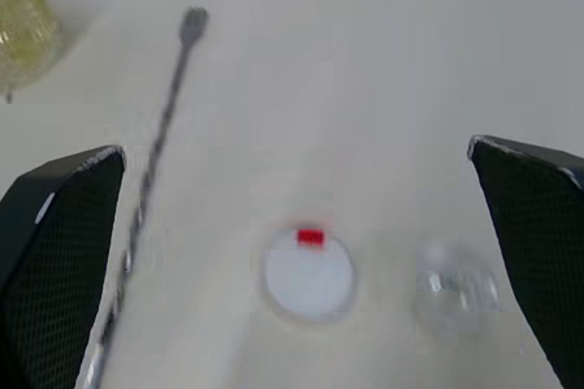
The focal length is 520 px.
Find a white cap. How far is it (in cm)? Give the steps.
Pixel: (310, 275)
Endpoints: (262, 274), (355, 274)
Size in pixels = 355 − 262 = 93 px
True size ≈ 3.9 cm
Depth = focal length × true size ÷ size in pixels = 520 × 3.9 ÷ 93 = 21.8 cm
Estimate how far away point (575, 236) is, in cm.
7.1
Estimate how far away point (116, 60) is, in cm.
30.8
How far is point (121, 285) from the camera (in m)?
0.217
